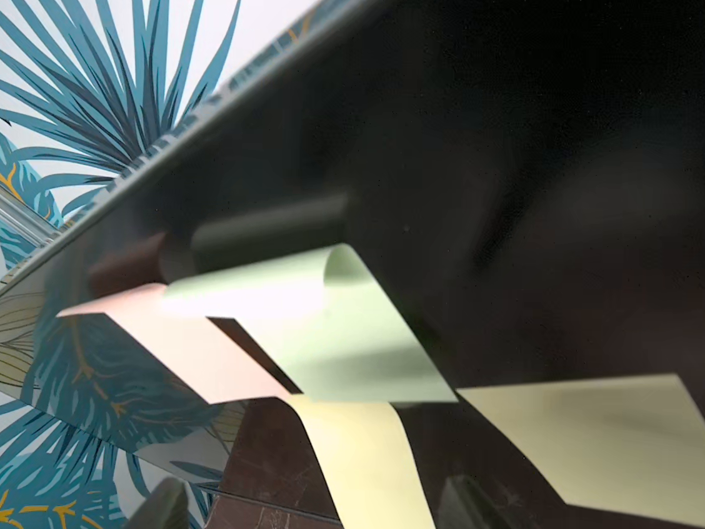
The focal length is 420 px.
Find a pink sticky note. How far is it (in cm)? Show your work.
Pixel: (187, 343)
Endpoints: (105, 297), (278, 396)
Apparent size = sqrt((278 - 105)^2 + (396 - 297)^2) = 199 px
True size: about 7.4 cm
Depth = focal length * true size / apparent size = 420 * 7.4 / 199 = 15.6 cm
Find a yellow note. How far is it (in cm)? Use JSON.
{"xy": [616, 439], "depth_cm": 11.5}
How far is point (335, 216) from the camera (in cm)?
8.3
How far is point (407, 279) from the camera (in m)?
0.091
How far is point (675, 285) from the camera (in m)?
0.071
